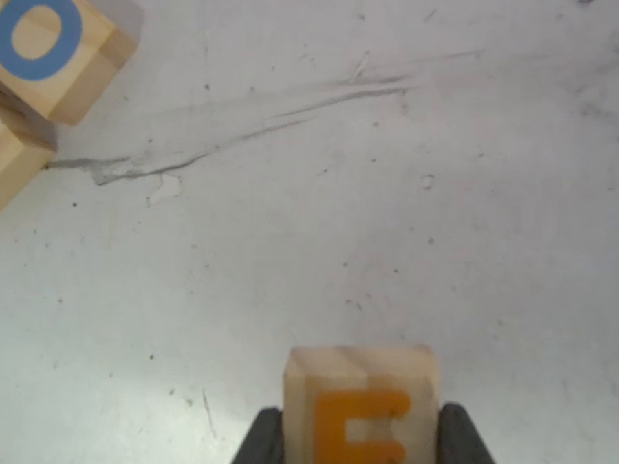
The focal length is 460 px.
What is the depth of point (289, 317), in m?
0.133
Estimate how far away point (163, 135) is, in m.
0.136
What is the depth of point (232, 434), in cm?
13.0
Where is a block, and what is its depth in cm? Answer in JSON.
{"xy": [358, 394], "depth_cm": 8.3}
